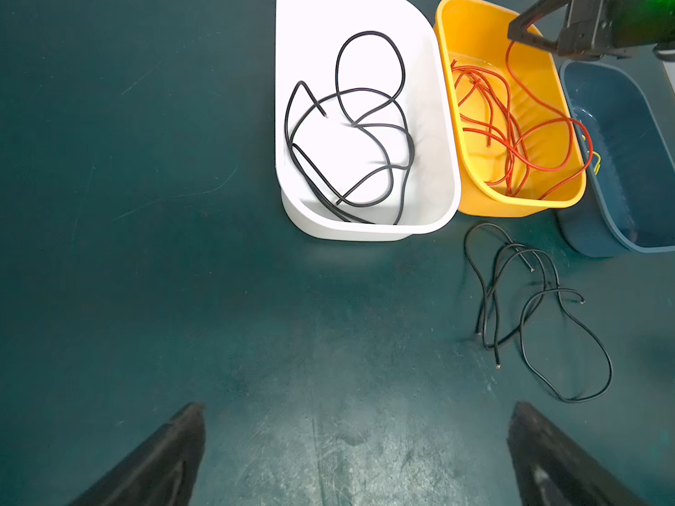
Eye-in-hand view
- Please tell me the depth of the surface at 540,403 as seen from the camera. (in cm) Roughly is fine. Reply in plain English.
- The range from the camera to the surface at 540,403 is 31cm.
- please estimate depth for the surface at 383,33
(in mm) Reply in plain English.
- The camera is separated from the surface at 383,33 by 336mm.
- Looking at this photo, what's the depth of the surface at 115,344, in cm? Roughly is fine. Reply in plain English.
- The surface at 115,344 has a depth from the camera of 23cm.
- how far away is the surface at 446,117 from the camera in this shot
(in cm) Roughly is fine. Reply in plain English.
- The surface at 446,117 lies at roughly 29cm from the camera.
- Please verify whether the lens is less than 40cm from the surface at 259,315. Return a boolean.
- True
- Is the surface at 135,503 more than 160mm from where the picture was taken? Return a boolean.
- False
